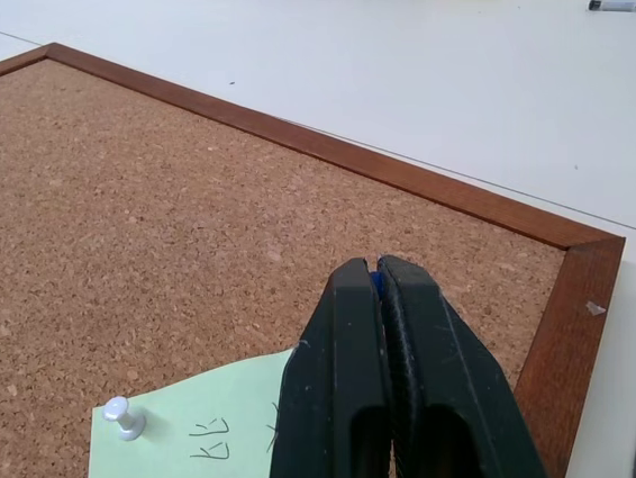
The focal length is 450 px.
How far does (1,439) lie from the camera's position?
0.418 feet

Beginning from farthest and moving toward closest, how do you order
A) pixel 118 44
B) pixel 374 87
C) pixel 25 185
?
1. pixel 118 44
2. pixel 374 87
3. pixel 25 185

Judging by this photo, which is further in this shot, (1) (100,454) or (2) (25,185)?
(2) (25,185)

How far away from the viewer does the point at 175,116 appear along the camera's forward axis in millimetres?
255

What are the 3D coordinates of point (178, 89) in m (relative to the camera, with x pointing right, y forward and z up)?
(-0.087, 0.274, 0.093)

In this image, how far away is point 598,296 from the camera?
0.499 feet

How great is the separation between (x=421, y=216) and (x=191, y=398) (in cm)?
11.4

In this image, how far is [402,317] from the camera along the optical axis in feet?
0.240

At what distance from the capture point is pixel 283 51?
34.0cm

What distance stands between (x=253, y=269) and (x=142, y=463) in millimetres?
73

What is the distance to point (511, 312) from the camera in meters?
0.152

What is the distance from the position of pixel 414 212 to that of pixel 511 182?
67 millimetres

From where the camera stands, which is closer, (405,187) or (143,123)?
(405,187)

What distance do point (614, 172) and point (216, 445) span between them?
0.228m

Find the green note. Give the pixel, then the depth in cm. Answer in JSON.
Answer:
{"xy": [203, 440], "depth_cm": 12.4}

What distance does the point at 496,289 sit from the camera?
159 mm

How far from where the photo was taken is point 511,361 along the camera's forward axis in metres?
0.138

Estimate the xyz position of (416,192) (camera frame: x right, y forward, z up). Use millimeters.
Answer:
(44, 197, 21)

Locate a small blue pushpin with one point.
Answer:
[375,280]
